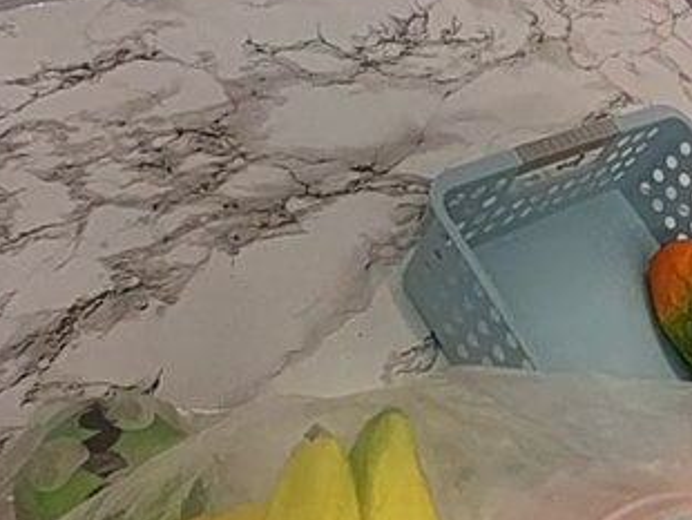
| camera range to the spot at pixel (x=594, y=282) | 46.2 cm |
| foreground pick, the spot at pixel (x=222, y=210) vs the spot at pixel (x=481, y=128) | the spot at pixel (x=222, y=210) |
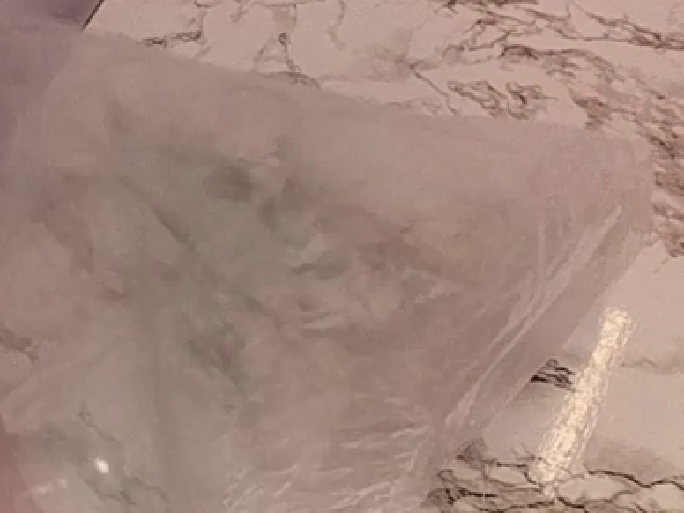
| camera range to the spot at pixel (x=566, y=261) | 34.8 cm |
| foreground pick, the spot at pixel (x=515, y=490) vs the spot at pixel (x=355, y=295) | the spot at pixel (x=515, y=490) |
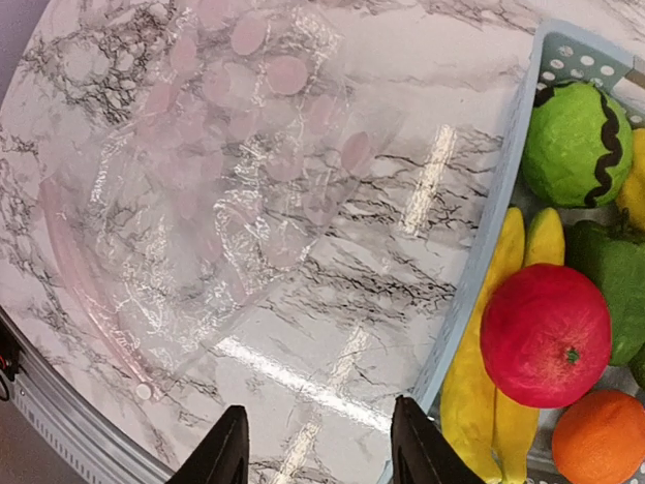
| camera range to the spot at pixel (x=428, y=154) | 24.2 cm |
